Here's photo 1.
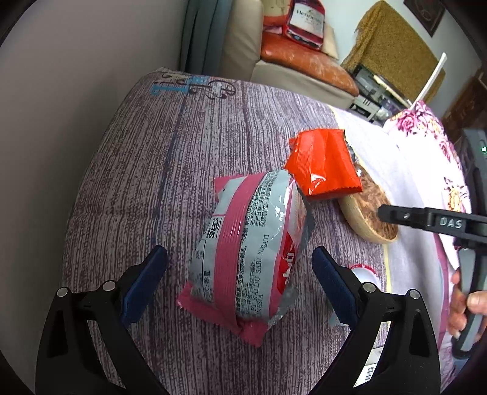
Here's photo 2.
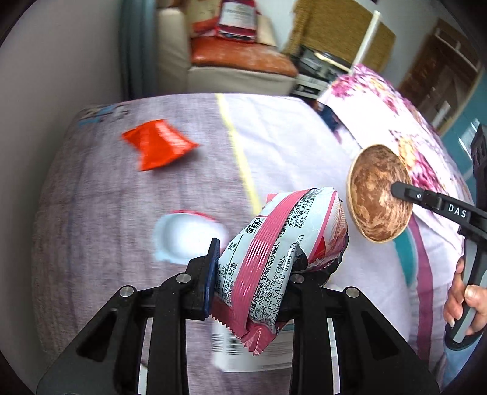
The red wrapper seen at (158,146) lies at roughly 218 mm from the camera.
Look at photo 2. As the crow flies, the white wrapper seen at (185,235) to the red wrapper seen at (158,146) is 120 mm.
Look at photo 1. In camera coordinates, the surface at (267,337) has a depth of 110 mm.
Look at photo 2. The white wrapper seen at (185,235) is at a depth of 183 mm.
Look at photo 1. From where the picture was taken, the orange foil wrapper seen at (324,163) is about 132 mm away.
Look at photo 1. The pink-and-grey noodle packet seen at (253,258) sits 80 mm from the camera.
